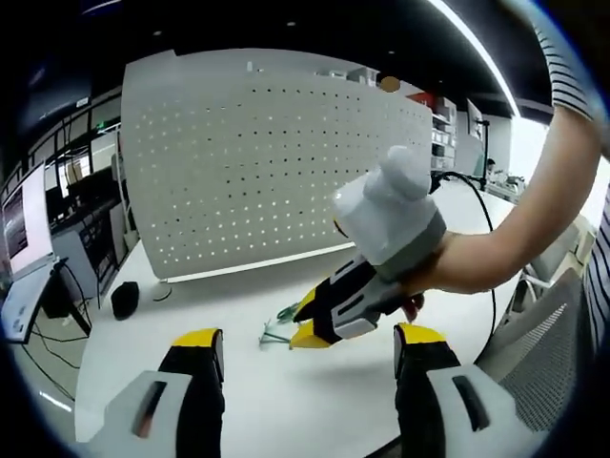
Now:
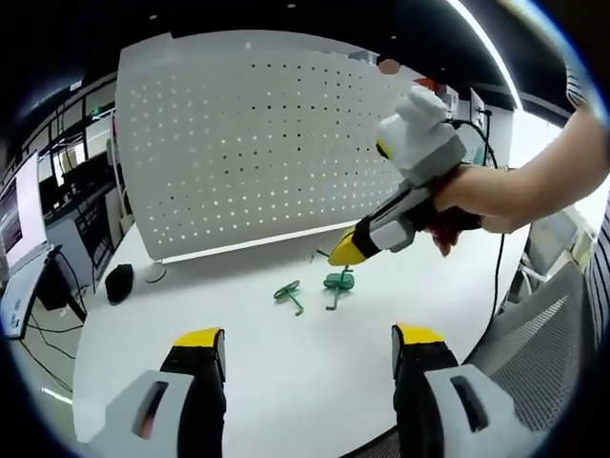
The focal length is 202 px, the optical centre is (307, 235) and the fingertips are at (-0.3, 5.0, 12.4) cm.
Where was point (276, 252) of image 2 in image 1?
[279, 274]
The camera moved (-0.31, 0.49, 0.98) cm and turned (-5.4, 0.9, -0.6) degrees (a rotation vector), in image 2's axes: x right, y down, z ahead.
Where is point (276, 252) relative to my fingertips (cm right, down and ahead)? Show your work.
In image 1: (279, 274)
Lens distortion: small
Without the rotation = (279, 274) rotated by (5.4, -0.9, 0.6) degrees = (276, 254)
Shift in y = 254 - 252 = 2 px, too small to triangulate
Depth by eye ≈ 37.8 cm
Right of the camera = (x - centre x) × depth / focal length = (276 - 307) × 37.8 / 202 = -5.8 cm
Down from the camera = (y - centre y) × depth / focal length = (252 - 235) × 37.8 / 202 = 3.2 cm
Offset = (right, down, depth) - fingertips = (-5.8, 3.2, 37.8) - (-0.3, 5.0, 12.4) = (-5.5, -1.8, 25.4) cm
Between the fingers? no
